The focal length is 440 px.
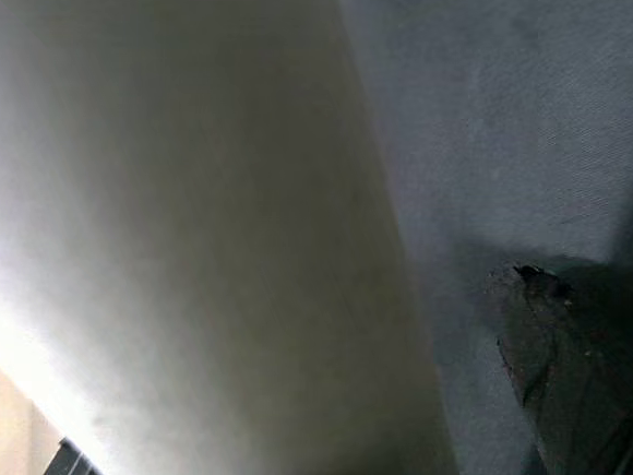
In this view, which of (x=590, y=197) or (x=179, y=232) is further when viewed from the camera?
(x=590, y=197)

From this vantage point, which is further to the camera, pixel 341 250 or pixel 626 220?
pixel 626 220

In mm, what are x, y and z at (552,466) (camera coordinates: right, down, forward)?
(38, 37, 70)

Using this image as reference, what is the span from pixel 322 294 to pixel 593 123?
0.077 m

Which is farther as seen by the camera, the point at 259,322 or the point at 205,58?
the point at 259,322

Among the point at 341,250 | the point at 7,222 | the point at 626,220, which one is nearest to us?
the point at 7,222

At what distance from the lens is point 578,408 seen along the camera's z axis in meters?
0.062

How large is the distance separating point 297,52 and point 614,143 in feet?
0.281

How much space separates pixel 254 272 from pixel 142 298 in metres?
0.016

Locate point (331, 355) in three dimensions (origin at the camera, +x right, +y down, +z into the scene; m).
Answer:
(0.002, 0.016, 0.061)

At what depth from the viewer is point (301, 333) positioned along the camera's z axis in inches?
2.53

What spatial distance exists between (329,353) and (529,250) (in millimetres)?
70

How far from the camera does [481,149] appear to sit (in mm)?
112

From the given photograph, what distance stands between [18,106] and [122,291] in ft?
0.109

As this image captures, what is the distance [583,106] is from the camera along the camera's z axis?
97mm

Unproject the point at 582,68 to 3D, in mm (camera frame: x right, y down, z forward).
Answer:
(56, -36, 91)

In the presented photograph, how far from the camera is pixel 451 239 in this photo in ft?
0.376

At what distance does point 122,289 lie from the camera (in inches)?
2.42

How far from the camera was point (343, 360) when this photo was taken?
2.39 inches

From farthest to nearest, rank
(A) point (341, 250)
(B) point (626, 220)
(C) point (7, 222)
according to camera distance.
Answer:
(B) point (626, 220), (A) point (341, 250), (C) point (7, 222)

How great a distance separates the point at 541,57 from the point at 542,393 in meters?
0.073

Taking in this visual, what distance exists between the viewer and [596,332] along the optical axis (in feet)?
0.219

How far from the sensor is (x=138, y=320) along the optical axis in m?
0.059
